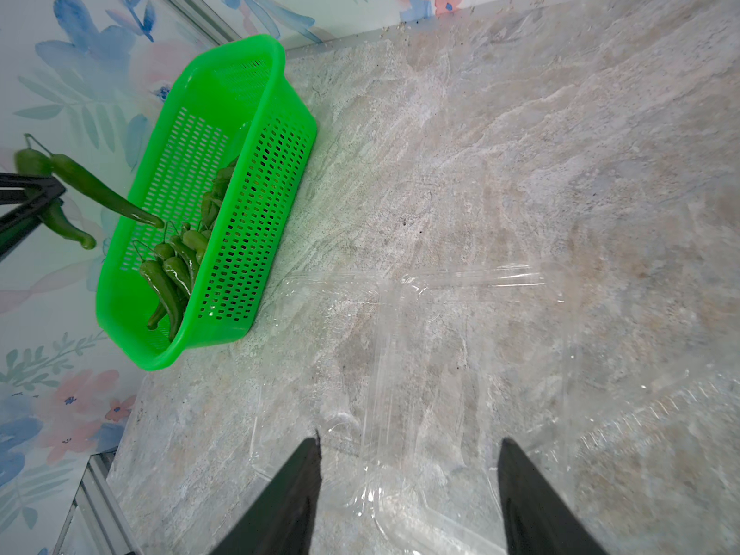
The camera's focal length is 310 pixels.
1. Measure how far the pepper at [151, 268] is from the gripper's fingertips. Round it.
about 42 cm
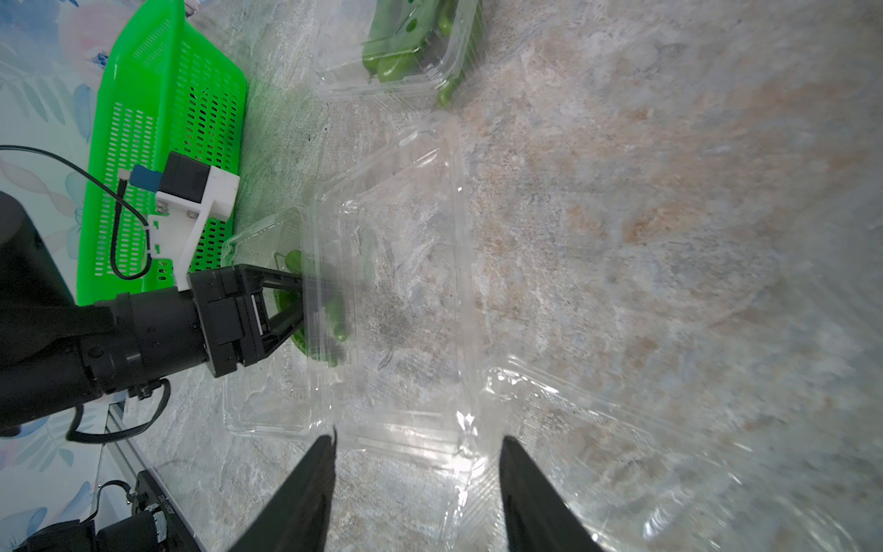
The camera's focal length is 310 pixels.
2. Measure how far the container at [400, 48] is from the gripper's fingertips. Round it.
about 24 cm
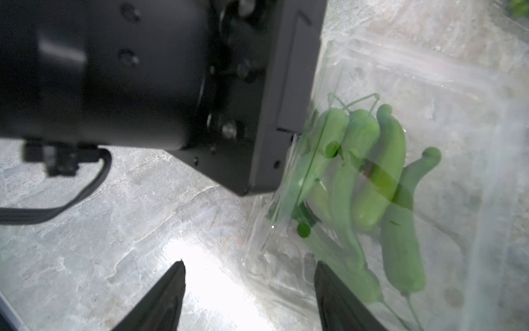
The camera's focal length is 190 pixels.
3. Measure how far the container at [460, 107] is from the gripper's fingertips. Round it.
about 25 cm
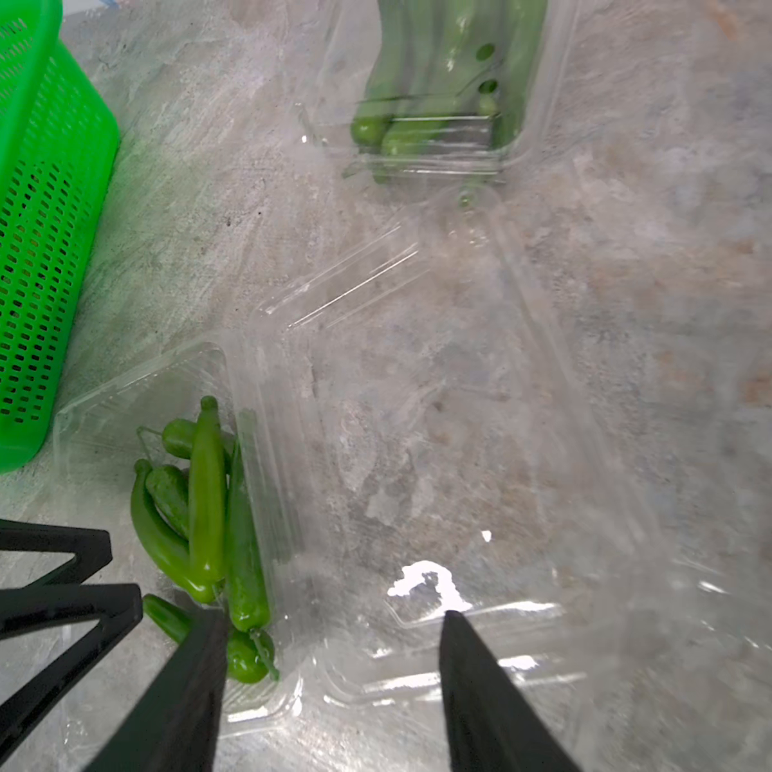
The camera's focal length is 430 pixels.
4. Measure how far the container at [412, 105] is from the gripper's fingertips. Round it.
about 25 cm
